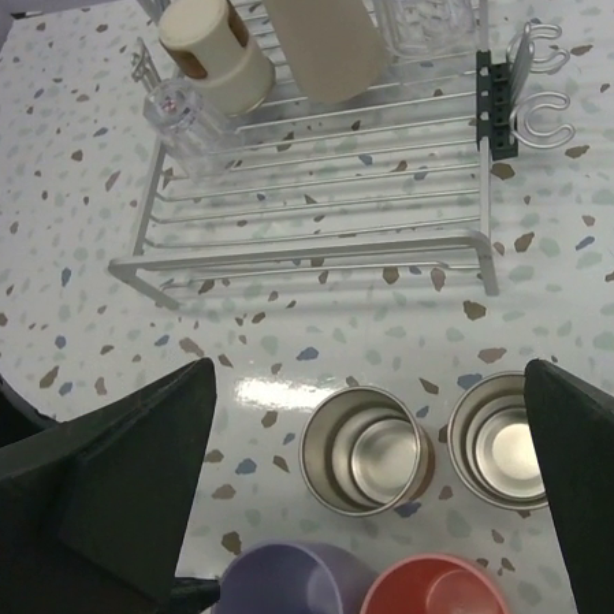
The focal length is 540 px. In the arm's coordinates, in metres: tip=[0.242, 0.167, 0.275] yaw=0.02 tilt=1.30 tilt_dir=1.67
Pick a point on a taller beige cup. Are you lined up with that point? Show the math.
Taller beige cup: at (330, 40)
Spot straight below the gripper: (468, 465)
Gap right in the image ~ -0.079 m
Gap up in the image ~ 0.324 m
Image right, in the arm's axes = (cos(yaw), sin(yaw)) = (cos(0.02), sin(0.02)) = (1.000, 0.020)
Image up, in the arm's axes = (-sin(yaw), cos(yaw)) = (-0.020, 1.000)
Move = gap right * image right + gap up * image up = -0.079 * (1.000, 0.020) + 0.324 * (-0.020, 1.000) = (-0.085, 0.322) m
Target = tip + move = (0.242, 0.167) + (-0.085, 0.322) = (0.157, 0.489) m
Length of the move = sqrt((-0.085)**2 + 0.322**2) = 0.333 m
Lined up (within 0.02 m)? 0.333 >= 0.02, so no
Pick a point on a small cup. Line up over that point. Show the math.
Small cup: at (367, 450)
Spot straight below the gripper: (468, 465)
Gap right in the image ~ -0.085 m
Gap up in the image ~ 0.023 m
Image right, in the arm's axes = (cos(yaw), sin(yaw)) = (cos(0.02), sin(0.02)) = (1.000, 0.020)
Image up, in the arm's axes = (-sin(yaw), cos(yaw)) = (-0.020, 1.000)
Move = gap right * image right + gap up * image up = -0.085 * (1.000, 0.020) + 0.023 * (-0.020, 1.000) = (-0.085, 0.021) m
Target = tip + move = (0.242, 0.167) + (-0.085, 0.021) = (0.157, 0.188) m
Length of the move = sqrt((-0.085)**2 + 0.021**2) = 0.088 m
Lined up already (within 0.02 m)? 0.088 >= 0.02, so no
